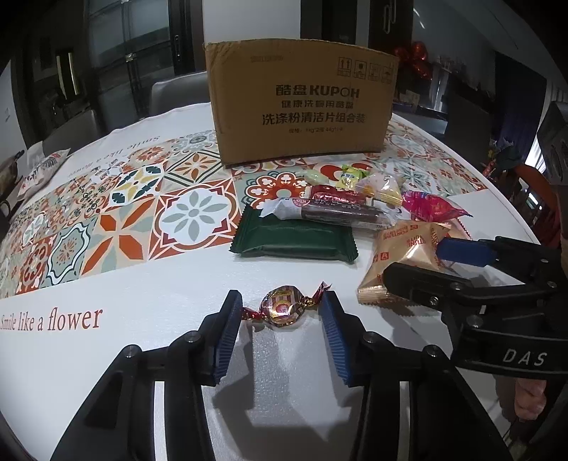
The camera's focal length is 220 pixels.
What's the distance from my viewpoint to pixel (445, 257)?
13.5cm
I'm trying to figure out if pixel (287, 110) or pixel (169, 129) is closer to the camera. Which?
pixel (287, 110)
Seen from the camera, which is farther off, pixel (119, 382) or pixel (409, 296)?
pixel (409, 296)
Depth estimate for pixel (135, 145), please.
34.6cm
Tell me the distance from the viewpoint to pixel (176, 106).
53.4cm
